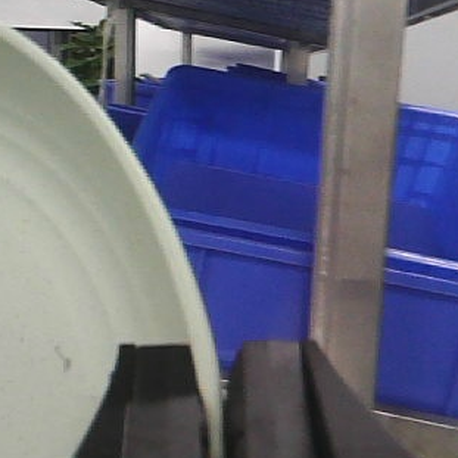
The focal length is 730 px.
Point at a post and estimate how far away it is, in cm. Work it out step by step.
Position in the image: (367, 117)
Opposite edges: (322, 132), (393, 137)
Size in pixels = sqrt((393 - 322)**2 + (137 - 132)**2) = 71 px
Real size ~ 6.3 cm
Distance from the camera = focal length * real size / size in pixels = 730 * 6.3 / 71 = 64.8 cm
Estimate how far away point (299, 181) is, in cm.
106.4
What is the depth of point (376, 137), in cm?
66.2
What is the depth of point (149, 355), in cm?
11.2
